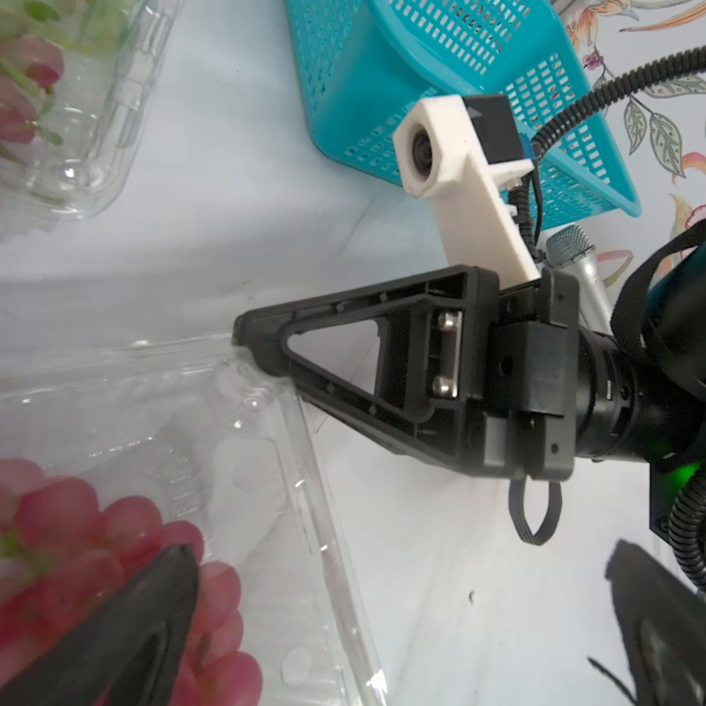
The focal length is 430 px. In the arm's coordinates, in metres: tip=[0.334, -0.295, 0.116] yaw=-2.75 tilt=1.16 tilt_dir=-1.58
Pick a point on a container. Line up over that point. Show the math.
Container: pixel (169, 424)
Going straight down, the gripper lands at: (219, 585)
Offset right in the image ≈ -0.032 m
Offset up in the image ≈ 0.052 m
Image right, in the arm's axes = (cos(yaw), sin(yaw)) = (cos(-2.75), sin(-2.75)) = (-0.924, -0.382)
Image up, in the arm's axes = (-sin(yaw), cos(yaw)) = (0.382, -0.924)
Move = offset right · image right + offset up · image up = -0.032 · (-0.924, -0.382) + 0.052 · (0.382, -0.924) = (0.049, -0.036) m
Target = tip + move = (0.334, -0.295) + (0.049, -0.036) = (0.383, -0.331) m
Length of the move = √(0.049² + (-0.036)²) = 0.061 m
Lined up before moving (within 0.02 m)? 0.061 ≥ 0.02, so no
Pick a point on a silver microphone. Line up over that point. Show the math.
Silver microphone: pixel (569, 248)
Going straight down, the gripper lands at: (219, 585)
Offset right in the image ≈ 0.295 m
Offset up in the image ≈ 0.297 m
Image right, in the arm's axes = (cos(yaw), sin(yaw)) = (cos(-2.75), sin(-2.75)) = (-0.924, -0.382)
Image up, in the arm's axes = (-sin(yaw), cos(yaw)) = (0.382, -0.924)
Move = offset right · image right + offset up · image up = 0.295 · (-0.924, -0.382) + 0.297 · (0.382, -0.924) = (-0.159, -0.387) m
Target = tip + move = (0.334, -0.295) + (-0.159, -0.387) = (0.175, -0.682) m
Length of the move = √((-0.159)² + (-0.387)²) = 0.418 m
Lined up before moving (within 0.02 m)? 0.418 ≥ 0.02, so no
